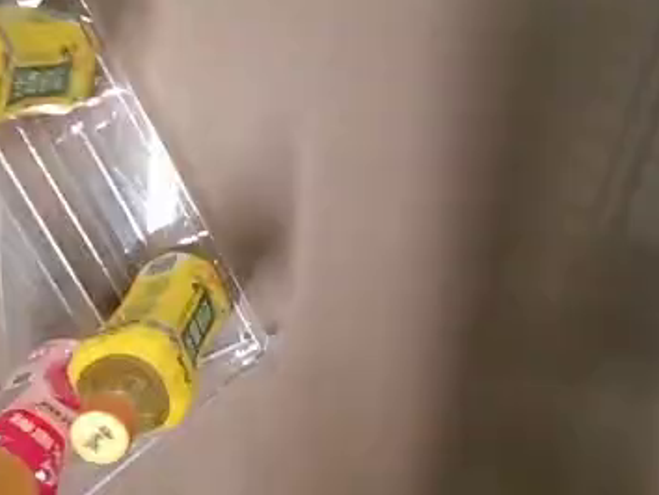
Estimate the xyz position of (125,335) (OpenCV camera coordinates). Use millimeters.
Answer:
(-108, 47, 376)

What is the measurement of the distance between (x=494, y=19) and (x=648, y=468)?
36.6cm

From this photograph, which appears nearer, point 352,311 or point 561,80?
point 561,80

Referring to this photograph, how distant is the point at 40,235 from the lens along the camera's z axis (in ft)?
1.75

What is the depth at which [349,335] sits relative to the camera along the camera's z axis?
55.0 cm

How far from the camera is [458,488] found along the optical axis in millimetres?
583

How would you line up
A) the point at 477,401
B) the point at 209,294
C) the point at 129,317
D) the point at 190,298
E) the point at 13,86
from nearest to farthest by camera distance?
the point at 13,86, the point at 129,317, the point at 190,298, the point at 209,294, the point at 477,401

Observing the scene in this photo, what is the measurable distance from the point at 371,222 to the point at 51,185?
23.5 cm

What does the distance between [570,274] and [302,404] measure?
225 mm

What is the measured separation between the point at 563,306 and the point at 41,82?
38.6 cm

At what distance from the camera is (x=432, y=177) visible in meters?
0.52

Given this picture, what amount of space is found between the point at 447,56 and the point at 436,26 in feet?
0.07

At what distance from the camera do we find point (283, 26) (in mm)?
493

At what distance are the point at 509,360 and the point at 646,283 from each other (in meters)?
0.11

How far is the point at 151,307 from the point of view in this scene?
423mm

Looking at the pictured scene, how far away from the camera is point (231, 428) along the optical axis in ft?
1.88

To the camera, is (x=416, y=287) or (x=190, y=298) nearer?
(x=190, y=298)

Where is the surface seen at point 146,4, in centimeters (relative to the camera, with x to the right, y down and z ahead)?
(-12.3, -16.2, 49.0)

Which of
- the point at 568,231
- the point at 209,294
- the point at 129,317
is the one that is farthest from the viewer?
the point at 568,231

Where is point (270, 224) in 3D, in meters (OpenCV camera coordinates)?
(-0.043, -0.016, 0.528)

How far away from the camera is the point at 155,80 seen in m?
0.50

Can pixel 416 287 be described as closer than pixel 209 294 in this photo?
No

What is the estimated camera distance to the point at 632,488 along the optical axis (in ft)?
1.90
